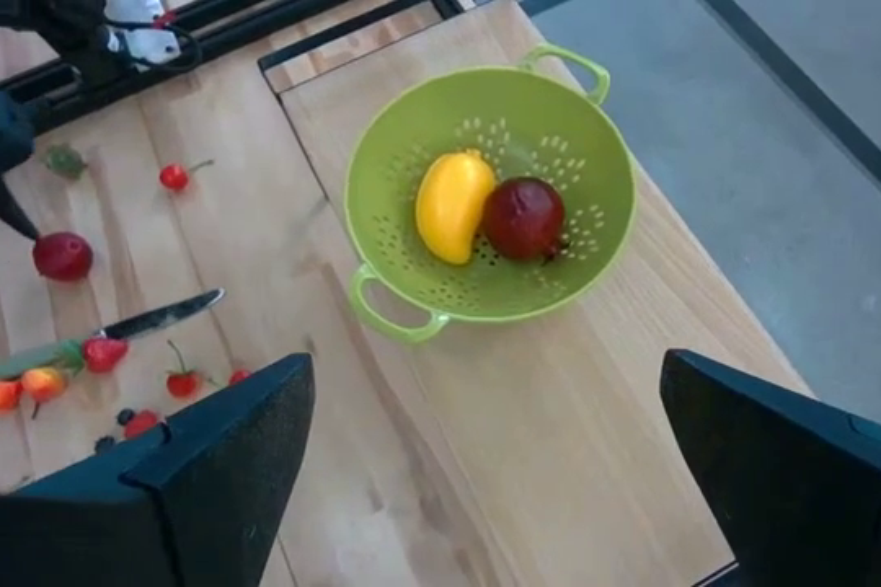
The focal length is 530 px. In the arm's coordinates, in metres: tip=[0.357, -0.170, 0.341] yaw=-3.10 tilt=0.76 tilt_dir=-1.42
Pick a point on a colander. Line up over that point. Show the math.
Colander: pixel (486, 194)
Going straight down, the gripper lands at: (508, 464)
Offset right in the picture ≈ -0.006 m
Offset up in the picture ≈ 0.146 m
Picture right, in the arm's axes = (cos(yaw), sin(yaw)) = (cos(-3.10), sin(-3.10)) = (-0.999, -0.042)
Picture up, in the arm's axes = (-sin(yaw), cos(yaw)) = (0.042, -0.999)
Move = offset right × picture right + offset up × picture up = -0.006 × (-0.999, -0.042) + 0.146 × (0.042, -0.999) = (0.012, -0.146) m
Target = tip + move = (0.357, -0.170) + (0.012, -0.146) = (0.369, -0.316) m
Length of the move = √(0.012² + (-0.146)²) = 0.146 m
Lined up already (within 0.02 m)? 0.146 ≥ 0.02, so no
